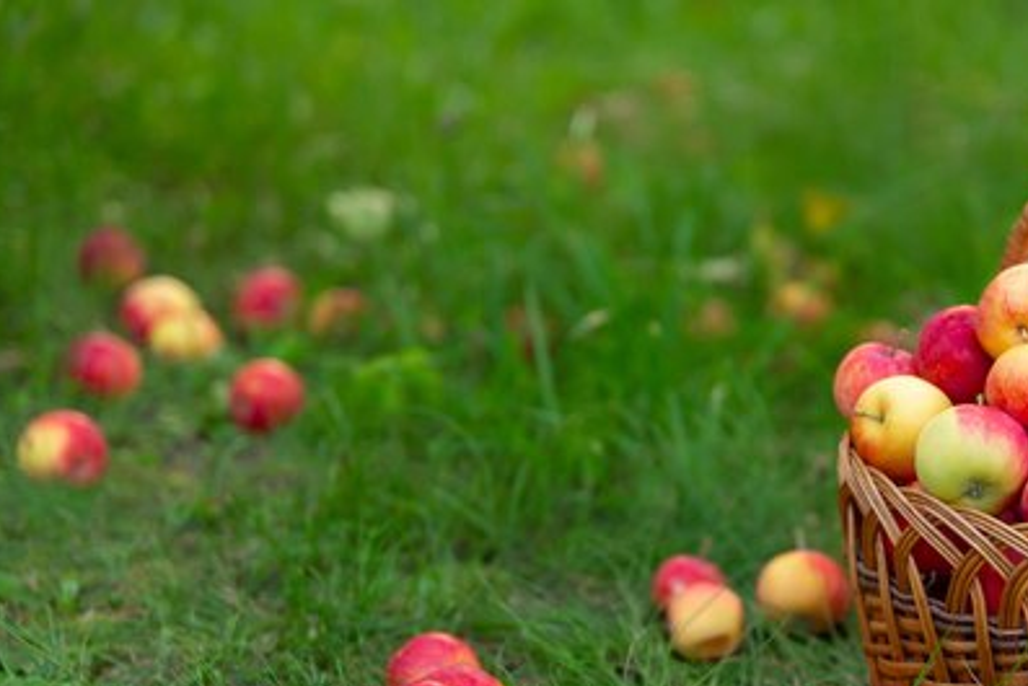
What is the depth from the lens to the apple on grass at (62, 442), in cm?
341.6
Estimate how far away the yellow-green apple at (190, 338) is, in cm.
398.0
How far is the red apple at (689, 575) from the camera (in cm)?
307.6
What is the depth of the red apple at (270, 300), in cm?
409.4
